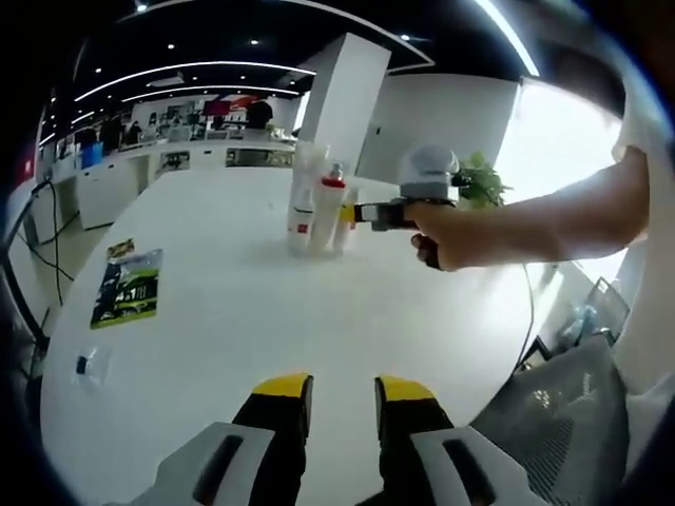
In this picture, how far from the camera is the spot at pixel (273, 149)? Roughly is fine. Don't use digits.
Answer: eighty-one inches
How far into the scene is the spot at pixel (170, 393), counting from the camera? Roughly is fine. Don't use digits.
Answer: five inches
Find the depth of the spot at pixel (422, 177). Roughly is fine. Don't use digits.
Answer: nine inches
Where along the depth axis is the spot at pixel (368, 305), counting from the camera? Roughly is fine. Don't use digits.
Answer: twelve inches
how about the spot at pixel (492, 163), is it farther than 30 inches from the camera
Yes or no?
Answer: yes
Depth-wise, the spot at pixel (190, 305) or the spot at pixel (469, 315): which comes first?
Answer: the spot at pixel (190, 305)
